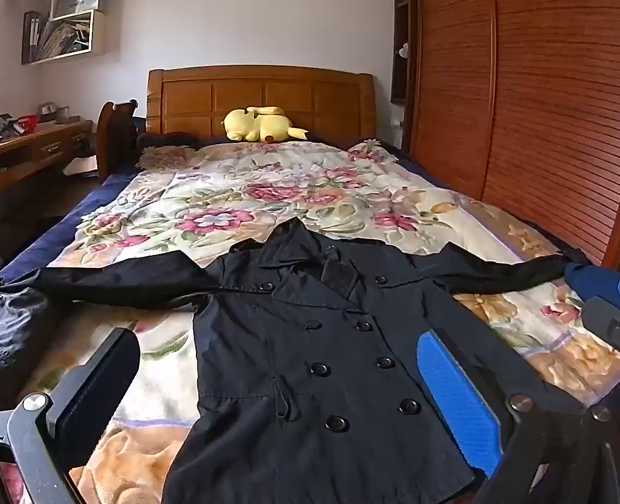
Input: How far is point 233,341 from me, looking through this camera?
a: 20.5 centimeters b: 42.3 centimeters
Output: b
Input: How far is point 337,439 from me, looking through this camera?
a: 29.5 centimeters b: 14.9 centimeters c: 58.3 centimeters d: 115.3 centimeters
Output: a
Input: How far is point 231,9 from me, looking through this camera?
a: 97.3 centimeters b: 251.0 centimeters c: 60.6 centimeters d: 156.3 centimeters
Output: d
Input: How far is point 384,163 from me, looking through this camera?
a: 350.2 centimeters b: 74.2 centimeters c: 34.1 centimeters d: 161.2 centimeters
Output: d
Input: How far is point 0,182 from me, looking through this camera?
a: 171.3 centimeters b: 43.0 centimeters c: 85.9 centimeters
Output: c
